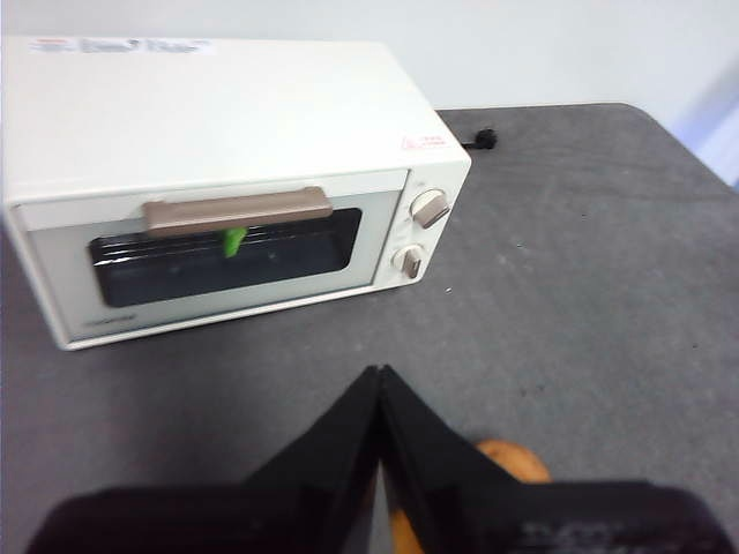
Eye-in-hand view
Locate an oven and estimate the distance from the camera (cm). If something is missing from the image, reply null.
x=230, y=115, 44cm
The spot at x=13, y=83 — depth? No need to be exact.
approx. 41cm
